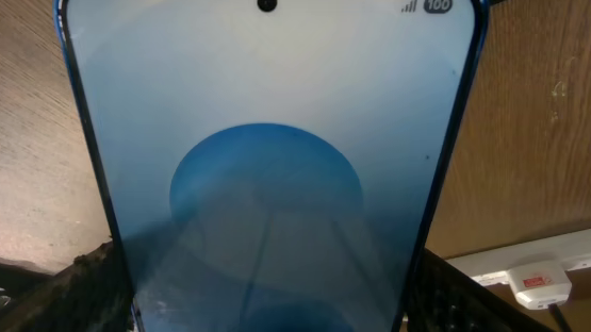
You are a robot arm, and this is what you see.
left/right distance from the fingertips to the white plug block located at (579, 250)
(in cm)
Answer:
Right 31.9 cm
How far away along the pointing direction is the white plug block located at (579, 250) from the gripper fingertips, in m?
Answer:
~0.201 m
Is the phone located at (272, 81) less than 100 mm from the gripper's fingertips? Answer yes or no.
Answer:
Yes
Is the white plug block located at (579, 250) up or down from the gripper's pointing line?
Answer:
Down
